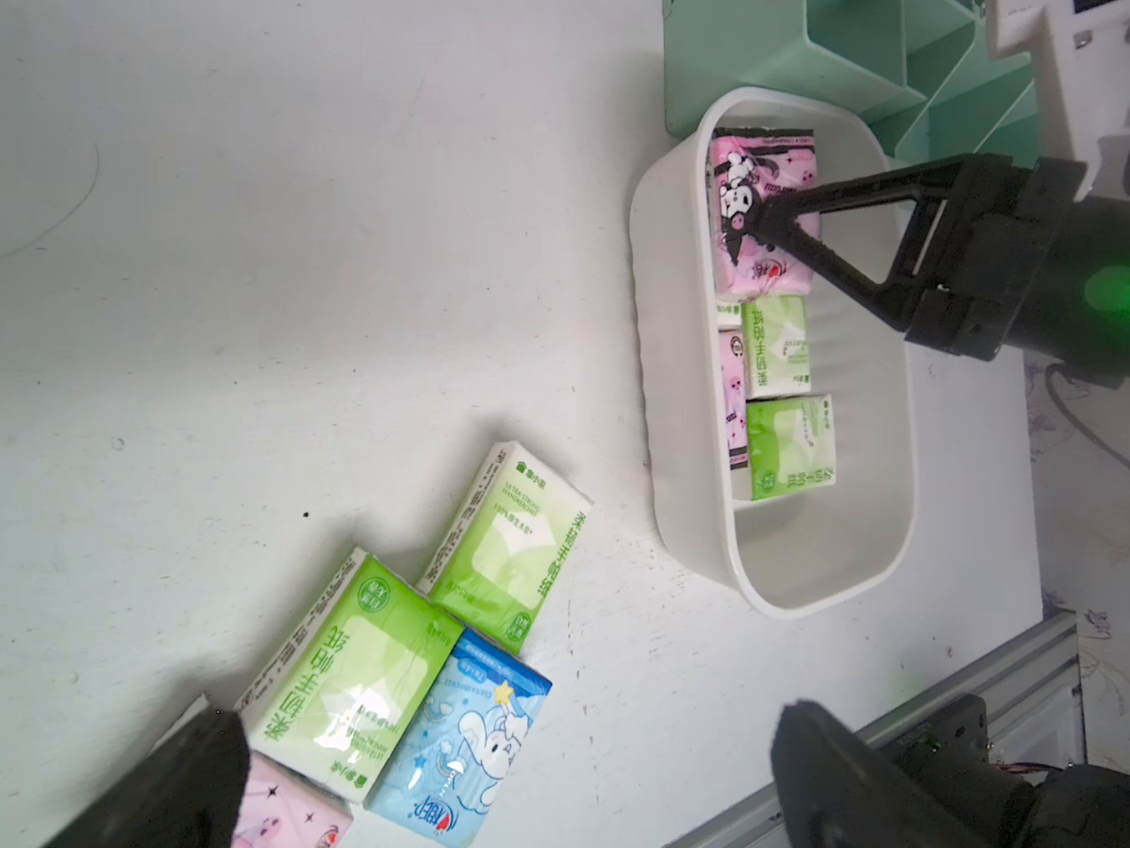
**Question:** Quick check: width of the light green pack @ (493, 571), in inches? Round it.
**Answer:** 2in

